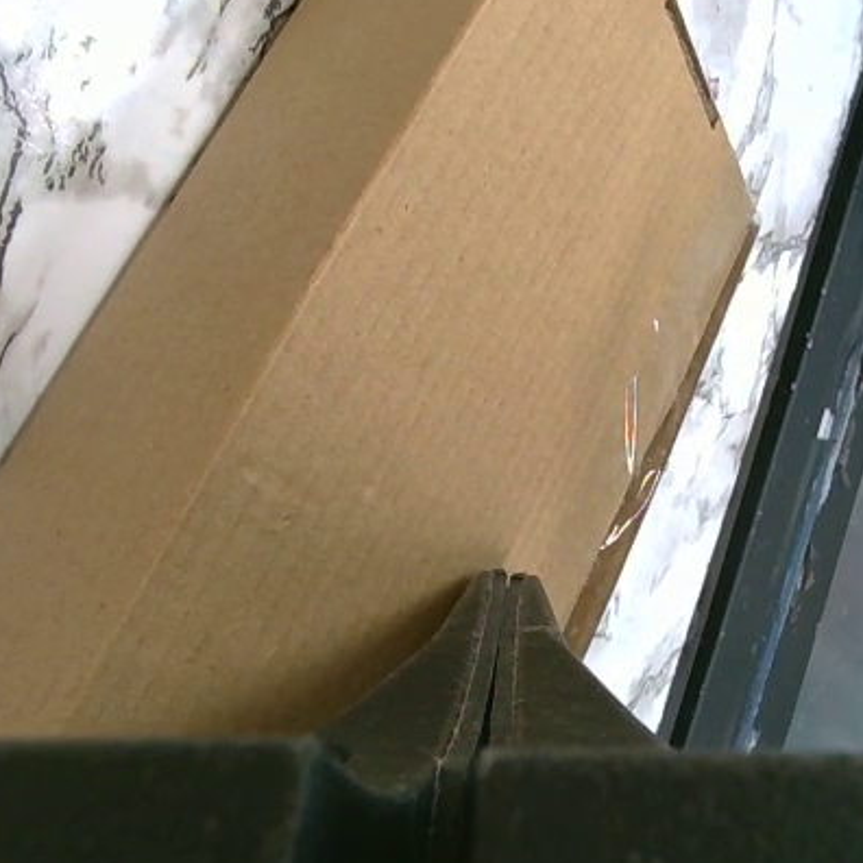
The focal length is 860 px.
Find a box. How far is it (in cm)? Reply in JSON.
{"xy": [378, 375], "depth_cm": 11.8}
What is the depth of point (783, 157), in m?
0.328
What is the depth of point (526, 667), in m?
0.100
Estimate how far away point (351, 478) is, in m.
0.118
